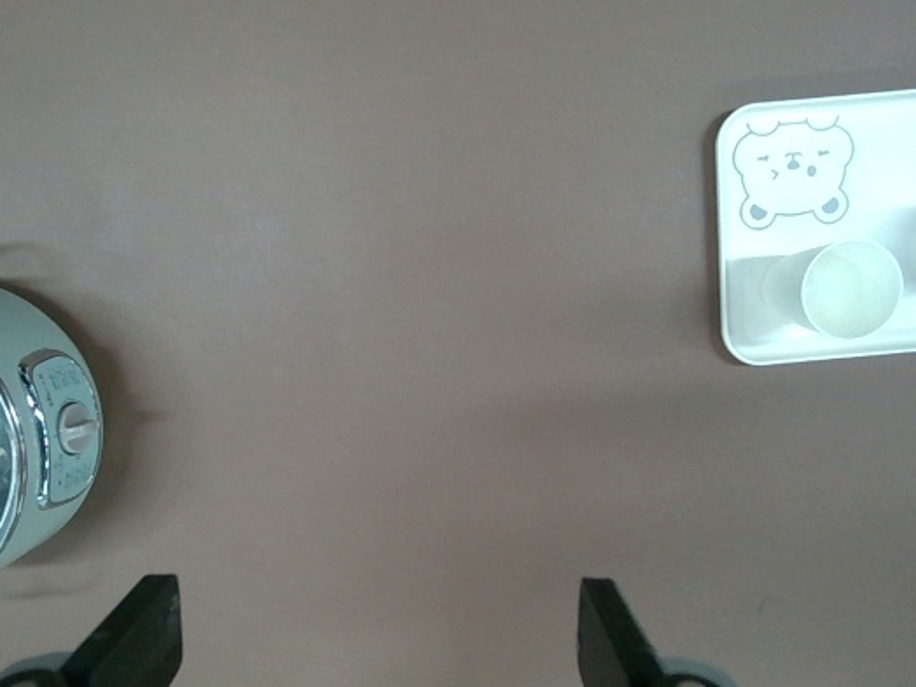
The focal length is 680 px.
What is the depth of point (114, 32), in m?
0.57
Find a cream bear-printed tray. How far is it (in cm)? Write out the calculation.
Position in the image: (818, 172)
Edge pixels: (840, 97), (858, 355)
Span in pixels = √((858 − 840)² + (355 − 97)²) = 259 px
Actual span ≈ 22.2 cm
Depth = focal length × actual span / span in pixels = 680 × 22.2 / 259 = 58.3 cm
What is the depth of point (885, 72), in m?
0.57
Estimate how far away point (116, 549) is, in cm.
62.6
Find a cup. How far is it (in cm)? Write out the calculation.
Position in the image: (838, 289)
Edge pixels: (833, 243), (833, 336)
Span in pixels = 336 − 243 = 93 px
Actual span ≈ 7.1 cm
Depth = focal length × actual span / span in pixels = 680 × 7.1 / 93 = 51.9 cm
